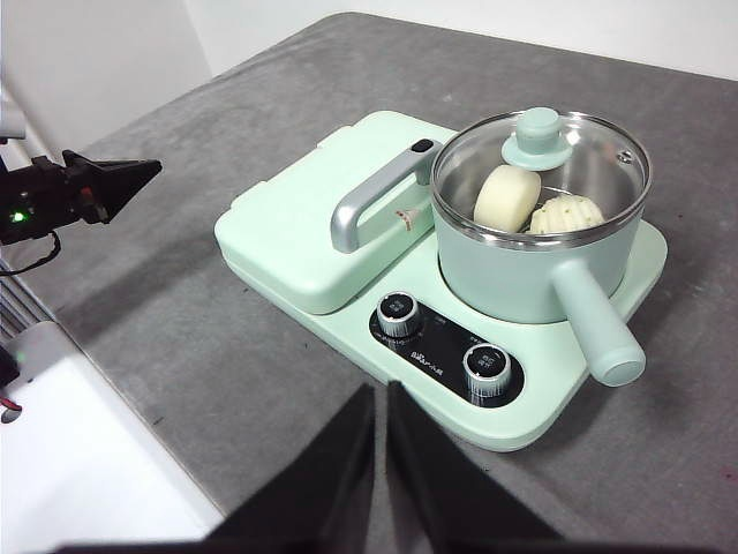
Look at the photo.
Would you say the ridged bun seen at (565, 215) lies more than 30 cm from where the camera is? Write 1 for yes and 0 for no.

1

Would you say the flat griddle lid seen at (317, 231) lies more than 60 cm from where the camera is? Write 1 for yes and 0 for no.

0

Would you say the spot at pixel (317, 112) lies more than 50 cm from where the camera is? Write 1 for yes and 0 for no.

1

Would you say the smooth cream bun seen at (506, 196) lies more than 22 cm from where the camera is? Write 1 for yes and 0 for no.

1

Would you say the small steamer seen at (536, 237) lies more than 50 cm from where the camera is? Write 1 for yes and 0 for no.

0

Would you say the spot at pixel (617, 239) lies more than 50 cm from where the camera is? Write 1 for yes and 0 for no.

0

